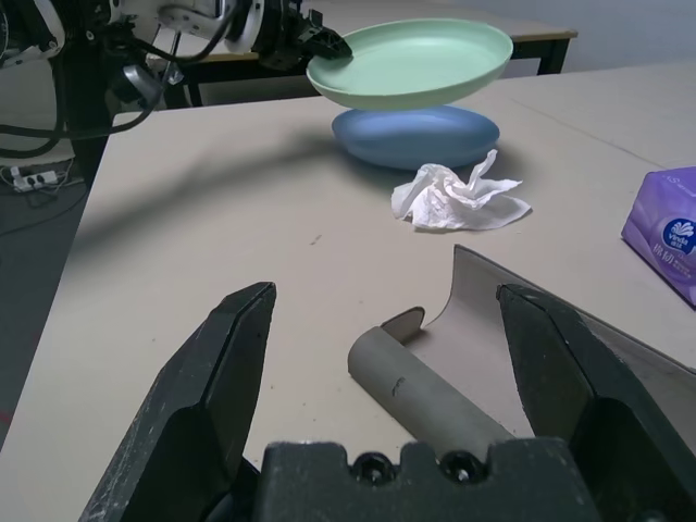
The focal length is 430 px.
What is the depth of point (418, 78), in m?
0.422
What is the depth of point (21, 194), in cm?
195.6
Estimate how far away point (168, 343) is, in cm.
25.1
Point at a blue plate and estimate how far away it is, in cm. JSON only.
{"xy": [415, 135], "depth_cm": 52.8}
